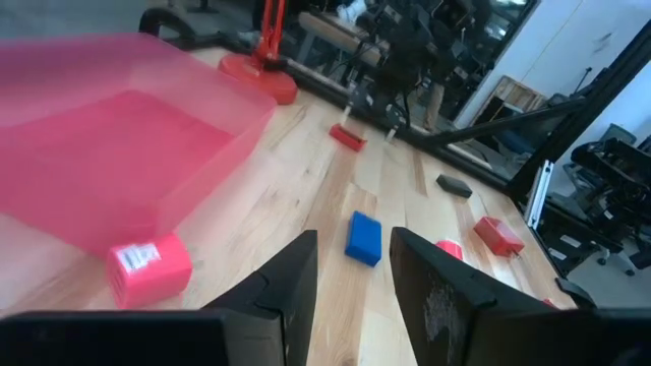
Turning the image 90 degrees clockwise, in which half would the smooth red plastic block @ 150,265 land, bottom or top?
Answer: top
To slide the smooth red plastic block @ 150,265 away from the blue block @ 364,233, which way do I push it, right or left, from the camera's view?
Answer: left
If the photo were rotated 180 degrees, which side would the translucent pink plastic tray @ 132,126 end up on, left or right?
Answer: right
